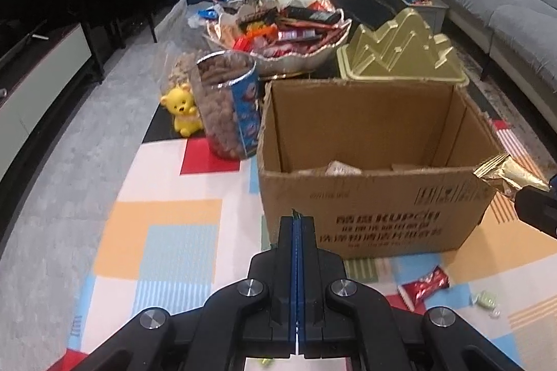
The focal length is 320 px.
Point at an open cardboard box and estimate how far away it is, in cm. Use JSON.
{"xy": [377, 222], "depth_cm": 29.2}
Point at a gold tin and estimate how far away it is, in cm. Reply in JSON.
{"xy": [399, 53], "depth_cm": 42.8}
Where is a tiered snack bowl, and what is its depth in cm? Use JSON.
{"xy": [278, 37], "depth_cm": 53.5}
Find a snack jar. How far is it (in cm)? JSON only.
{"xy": [229, 110], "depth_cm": 41.8}
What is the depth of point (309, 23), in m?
0.54
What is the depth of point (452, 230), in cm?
30.5
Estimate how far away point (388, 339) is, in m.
0.06
